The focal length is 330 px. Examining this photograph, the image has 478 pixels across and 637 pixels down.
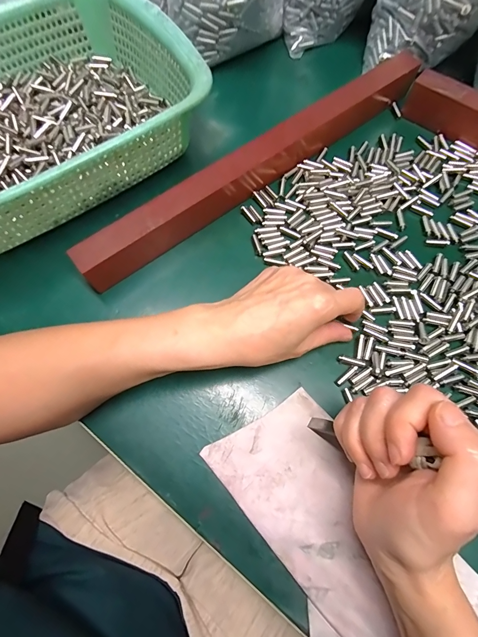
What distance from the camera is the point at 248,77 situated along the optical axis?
42.4 centimetres

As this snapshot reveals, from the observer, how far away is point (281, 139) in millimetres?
305

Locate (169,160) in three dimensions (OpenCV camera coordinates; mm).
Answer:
(-68, -155, 325)

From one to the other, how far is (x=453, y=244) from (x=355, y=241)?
0.090m

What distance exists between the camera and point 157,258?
0.302m

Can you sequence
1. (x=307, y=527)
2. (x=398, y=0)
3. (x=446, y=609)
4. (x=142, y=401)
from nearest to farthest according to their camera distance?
1. (x=446, y=609)
2. (x=307, y=527)
3. (x=142, y=401)
4. (x=398, y=0)

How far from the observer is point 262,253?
299mm

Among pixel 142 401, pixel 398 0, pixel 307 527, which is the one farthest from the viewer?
pixel 398 0

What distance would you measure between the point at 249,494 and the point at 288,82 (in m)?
0.507

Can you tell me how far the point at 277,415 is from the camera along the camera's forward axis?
25.1 cm

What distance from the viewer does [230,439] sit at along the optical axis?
24.3cm

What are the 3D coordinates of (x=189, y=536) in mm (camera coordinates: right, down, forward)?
(-59, 257, 391)

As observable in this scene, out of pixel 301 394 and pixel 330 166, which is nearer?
pixel 301 394

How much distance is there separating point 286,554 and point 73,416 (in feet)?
0.561

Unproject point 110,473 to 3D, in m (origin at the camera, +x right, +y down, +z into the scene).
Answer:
(-0.156, 0.188, 0.402)

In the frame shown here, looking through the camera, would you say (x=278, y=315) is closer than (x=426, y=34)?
Yes

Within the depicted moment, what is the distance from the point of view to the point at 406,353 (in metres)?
0.265

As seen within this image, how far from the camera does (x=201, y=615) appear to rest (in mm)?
364

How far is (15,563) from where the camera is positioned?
1.049ft

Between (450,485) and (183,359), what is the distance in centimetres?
15.6

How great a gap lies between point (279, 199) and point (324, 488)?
0.252 metres

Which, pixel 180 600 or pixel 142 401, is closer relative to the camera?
pixel 142 401

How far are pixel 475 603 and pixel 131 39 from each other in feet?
1.813
